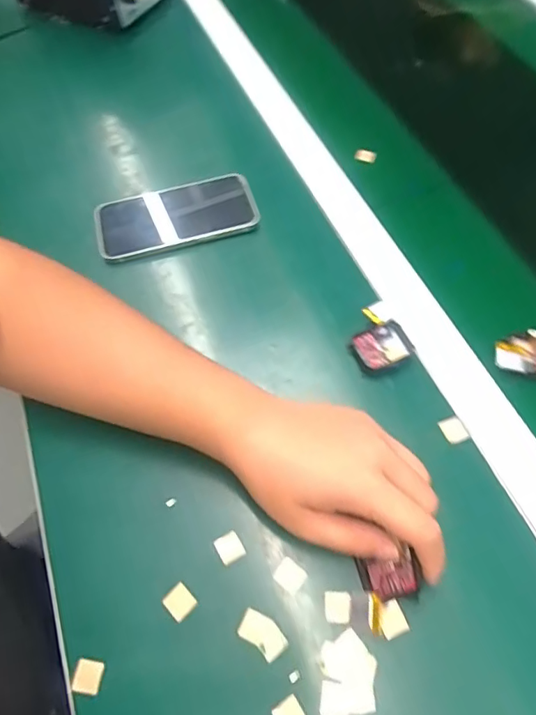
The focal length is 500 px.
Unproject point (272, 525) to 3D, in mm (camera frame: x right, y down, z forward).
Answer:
(3, 111, 341)

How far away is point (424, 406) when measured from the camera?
378 mm

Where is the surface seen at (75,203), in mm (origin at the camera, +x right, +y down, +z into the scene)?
(-373, -299, 974)

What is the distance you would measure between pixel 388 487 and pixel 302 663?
0.116 m

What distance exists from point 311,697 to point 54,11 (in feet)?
2.689

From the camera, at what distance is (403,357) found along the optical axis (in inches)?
15.32

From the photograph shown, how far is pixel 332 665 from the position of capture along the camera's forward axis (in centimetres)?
30.2

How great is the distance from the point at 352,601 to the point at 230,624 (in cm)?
7.6

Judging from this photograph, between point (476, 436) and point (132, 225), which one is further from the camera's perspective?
point (132, 225)

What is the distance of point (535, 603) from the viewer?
0.312 metres

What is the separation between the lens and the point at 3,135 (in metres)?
0.836

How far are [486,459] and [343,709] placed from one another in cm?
17.9

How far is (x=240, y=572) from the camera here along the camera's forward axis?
1.076 ft

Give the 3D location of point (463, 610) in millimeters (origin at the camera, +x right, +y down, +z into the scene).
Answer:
(120, 155, 317)

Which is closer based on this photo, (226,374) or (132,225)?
(226,374)

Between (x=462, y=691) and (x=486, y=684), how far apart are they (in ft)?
0.048

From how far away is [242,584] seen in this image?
325 mm

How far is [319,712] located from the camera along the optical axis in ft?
0.956

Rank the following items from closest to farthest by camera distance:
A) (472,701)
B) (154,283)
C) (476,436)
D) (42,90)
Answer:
(472,701) → (476,436) → (154,283) → (42,90)

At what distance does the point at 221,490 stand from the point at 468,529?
0.167m

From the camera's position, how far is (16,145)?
0.858 m

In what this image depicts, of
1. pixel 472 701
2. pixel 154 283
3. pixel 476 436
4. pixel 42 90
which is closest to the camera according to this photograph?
pixel 472 701
